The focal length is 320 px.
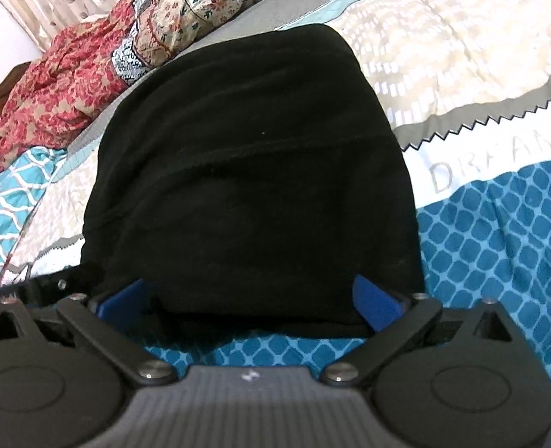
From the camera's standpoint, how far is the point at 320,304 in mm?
146

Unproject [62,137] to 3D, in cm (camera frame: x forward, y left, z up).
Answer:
(78.5, 65.1, 25.8)

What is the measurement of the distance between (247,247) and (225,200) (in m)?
0.025

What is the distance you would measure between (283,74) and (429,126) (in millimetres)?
99

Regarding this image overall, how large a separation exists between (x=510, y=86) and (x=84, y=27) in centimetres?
141.7

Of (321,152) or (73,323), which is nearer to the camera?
(73,323)

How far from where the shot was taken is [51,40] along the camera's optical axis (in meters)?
1.131

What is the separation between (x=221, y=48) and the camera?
18.3 cm

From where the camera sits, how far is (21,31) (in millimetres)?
1030

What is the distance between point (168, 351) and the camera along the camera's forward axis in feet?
0.563

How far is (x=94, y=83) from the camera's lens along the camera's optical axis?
71.7 cm

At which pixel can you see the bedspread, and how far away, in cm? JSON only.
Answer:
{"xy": [488, 71], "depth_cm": 17.5}

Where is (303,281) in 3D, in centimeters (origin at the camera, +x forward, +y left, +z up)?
(14.7, -1.3, -2.7)

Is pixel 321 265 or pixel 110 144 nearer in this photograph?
pixel 321 265

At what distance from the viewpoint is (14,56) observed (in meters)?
1.005

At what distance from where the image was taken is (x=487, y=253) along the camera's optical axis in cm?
12.7

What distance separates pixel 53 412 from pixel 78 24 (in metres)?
1.494

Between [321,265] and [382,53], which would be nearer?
[321,265]
